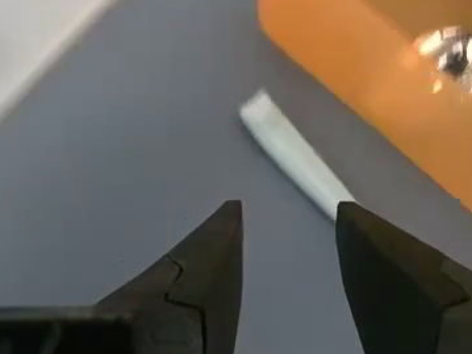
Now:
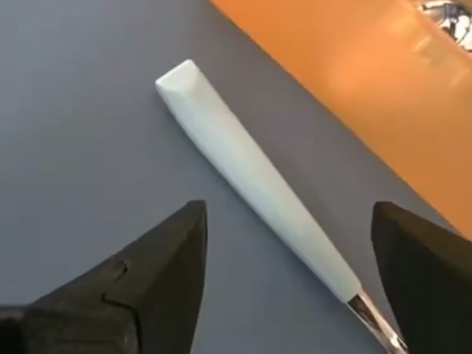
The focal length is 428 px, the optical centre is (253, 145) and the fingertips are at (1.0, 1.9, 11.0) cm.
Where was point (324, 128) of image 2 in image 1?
[364, 136]
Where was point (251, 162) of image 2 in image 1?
[312, 168]
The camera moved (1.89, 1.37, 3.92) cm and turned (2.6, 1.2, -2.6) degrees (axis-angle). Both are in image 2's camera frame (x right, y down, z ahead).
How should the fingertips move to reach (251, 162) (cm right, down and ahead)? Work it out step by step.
In image 1: (312, 168)
Lens distortion: small
Without the rotation = (312, 168) rotated by (-2.6, -1.2, 2.6) degrees = (302, 190)
Shift in x = 302 - 251 = 51 px
Pixels from centre = 302 - 253 = 49 px
Depth = (focal length * move right - pixels from centre * move ahead) / shift = (428 * 1.89 - 49 * 3.92) / 51 = (808.92 - 192.08) / 51 = 616.84 / 51 = 12.1 cm
Right of the camera = (x - centre x) * depth / focal length = (251 - 253) * 12.1 / 428 = -0.1 cm
Down from the camera = (y - centre y) * depth / focal length = (162 - 145) * 12.1 / 428 = 0.5 cm
Offset = (right, down, depth) - fingertips = (-0.1, 0.5, 12.1) - (1.0, 1.9, 11.0) = (-1.1, -1.4, 1.1) cm
Is that point where the fingertips would close? no
